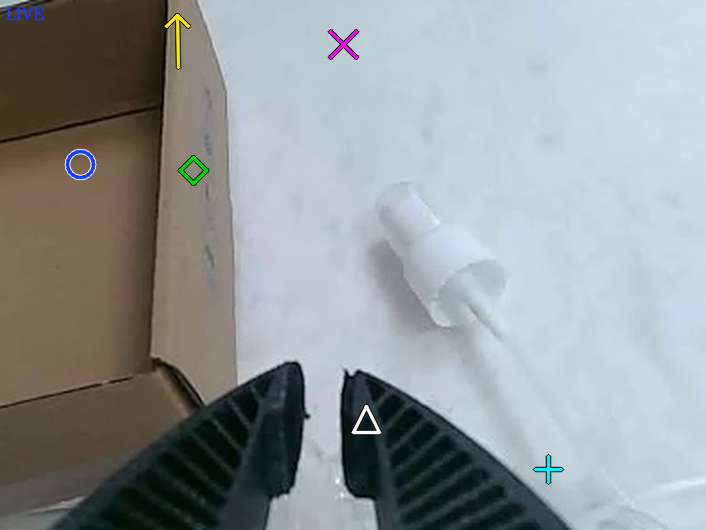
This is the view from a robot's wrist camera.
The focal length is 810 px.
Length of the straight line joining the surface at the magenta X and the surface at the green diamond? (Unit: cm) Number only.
11.3
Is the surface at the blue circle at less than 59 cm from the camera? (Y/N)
Y
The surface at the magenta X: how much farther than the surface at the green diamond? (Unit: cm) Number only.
8.3
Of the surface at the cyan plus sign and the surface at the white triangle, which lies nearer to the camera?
surface at the white triangle
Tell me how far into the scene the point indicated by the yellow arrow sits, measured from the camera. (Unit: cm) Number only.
27.6
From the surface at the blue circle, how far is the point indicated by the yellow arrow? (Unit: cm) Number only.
7.9
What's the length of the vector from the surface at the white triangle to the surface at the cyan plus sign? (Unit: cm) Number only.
10.6
